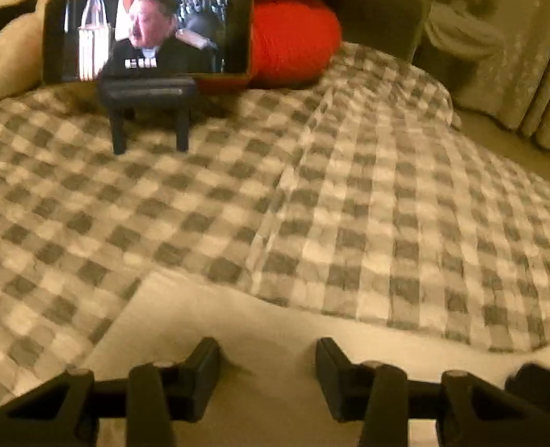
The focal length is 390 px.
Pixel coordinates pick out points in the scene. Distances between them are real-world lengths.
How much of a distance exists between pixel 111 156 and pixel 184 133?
61mm

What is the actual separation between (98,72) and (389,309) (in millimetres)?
258

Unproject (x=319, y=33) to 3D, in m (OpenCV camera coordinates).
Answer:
(0.051, -0.218, 0.406)

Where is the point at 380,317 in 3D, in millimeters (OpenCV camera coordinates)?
(53, 47, 188)

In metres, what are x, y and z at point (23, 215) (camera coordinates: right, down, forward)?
(-0.173, -0.009, 0.229)

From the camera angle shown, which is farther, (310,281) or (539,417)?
(310,281)

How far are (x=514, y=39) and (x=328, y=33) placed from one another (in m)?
1.528

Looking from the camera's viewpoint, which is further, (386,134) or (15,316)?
(386,134)

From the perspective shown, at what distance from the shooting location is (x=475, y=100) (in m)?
1.608

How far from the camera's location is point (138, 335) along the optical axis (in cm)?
15.5

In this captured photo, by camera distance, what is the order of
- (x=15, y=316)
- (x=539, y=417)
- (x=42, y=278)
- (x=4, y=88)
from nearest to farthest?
1. (x=539, y=417)
2. (x=15, y=316)
3. (x=42, y=278)
4. (x=4, y=88)

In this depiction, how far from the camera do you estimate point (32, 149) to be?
28.1 centimetres

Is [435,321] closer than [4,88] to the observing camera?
Yes

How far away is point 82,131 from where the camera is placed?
11.75 inches

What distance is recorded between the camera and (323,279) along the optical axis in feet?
0.672

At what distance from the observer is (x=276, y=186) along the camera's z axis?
0.902 feet

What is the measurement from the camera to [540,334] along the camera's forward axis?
0.201 meters

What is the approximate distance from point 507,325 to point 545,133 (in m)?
1.796

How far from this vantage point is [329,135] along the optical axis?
1.036 ft

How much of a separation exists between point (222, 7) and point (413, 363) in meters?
0.270

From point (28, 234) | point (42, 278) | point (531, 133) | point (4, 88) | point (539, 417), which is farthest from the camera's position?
point (531, 133)

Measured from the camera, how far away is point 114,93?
0.838ft

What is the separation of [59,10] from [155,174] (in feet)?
0.523
